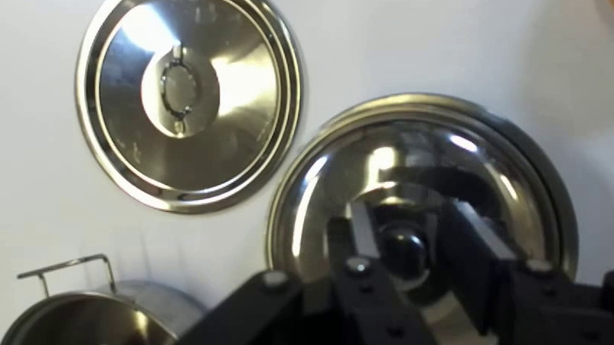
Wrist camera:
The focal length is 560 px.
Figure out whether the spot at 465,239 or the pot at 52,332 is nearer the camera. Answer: the spot at 465,239
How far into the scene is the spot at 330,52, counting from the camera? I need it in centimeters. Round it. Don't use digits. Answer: twenty-one centimetres
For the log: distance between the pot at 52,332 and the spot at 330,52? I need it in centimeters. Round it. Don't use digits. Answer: seventeen centimetres
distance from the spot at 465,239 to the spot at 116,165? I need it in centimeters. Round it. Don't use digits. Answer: fifteen centimetres
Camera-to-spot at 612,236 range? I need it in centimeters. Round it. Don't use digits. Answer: nineteen centimetres
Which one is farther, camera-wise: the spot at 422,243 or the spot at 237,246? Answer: the spot at 237,246
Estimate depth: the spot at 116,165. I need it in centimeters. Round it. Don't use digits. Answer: twenty-four centimetres
